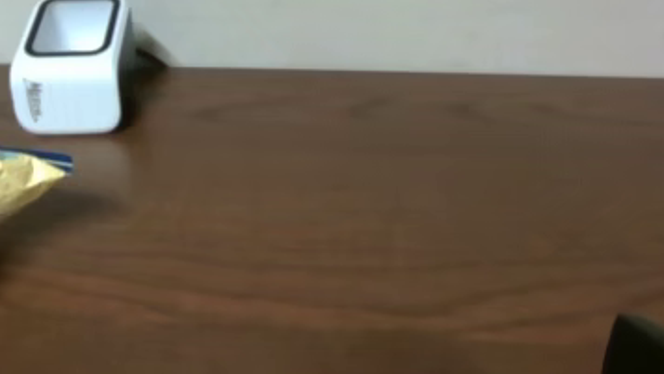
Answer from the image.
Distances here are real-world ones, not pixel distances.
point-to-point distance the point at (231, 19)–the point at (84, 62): 173 millimeters
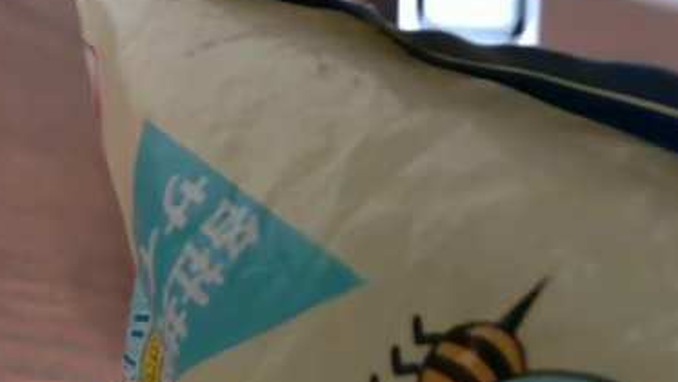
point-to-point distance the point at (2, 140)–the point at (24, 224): 49 millimeters
